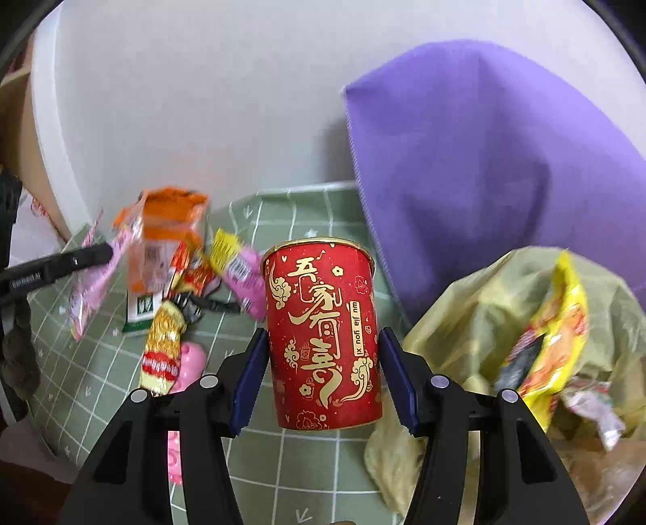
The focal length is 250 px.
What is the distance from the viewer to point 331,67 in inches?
8.43

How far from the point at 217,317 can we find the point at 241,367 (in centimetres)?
22.4

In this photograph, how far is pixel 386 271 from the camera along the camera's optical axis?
0.261 meters

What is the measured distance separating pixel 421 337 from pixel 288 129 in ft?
0.886

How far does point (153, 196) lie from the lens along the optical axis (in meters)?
0.251

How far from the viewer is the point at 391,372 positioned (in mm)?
90

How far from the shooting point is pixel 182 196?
0.916 feet

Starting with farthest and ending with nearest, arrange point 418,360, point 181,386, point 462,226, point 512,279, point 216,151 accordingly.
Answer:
point 216,151, point 462,226, point 181,386, point 512,279, point 418,360

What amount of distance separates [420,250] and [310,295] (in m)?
0.199

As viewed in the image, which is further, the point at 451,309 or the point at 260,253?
the point at 260,253

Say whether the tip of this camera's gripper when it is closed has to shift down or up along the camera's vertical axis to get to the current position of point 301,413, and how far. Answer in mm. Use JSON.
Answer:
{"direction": "down", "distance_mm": 21}

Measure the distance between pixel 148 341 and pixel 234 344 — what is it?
0.318 feet

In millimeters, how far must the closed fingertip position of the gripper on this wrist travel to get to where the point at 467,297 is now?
102

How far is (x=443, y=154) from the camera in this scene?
21.4 centimetres

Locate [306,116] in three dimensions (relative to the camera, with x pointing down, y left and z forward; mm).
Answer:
(-184, 20, 258)

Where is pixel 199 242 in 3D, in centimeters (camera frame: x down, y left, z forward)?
(-3.6, 16.3, 30.0)

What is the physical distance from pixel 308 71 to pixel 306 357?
290 millimetres

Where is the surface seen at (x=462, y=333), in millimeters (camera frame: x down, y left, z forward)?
(39, -87, 135)

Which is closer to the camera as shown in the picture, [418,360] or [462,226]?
[418,360]

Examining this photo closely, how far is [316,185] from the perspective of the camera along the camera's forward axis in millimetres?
303

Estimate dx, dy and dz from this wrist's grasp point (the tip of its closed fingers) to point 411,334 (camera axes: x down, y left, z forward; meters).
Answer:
(0.008, -0.060, 0.032)

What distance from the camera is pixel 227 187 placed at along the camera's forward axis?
32.6 cm

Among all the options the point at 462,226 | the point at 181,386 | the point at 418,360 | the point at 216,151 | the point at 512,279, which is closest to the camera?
the point at 418,360

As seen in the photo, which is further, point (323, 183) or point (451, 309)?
point (323, 183)

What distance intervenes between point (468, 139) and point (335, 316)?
0.227m

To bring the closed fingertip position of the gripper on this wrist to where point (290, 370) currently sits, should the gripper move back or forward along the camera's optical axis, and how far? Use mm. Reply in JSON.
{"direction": "back", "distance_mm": 34}

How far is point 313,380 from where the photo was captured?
0.296 ft
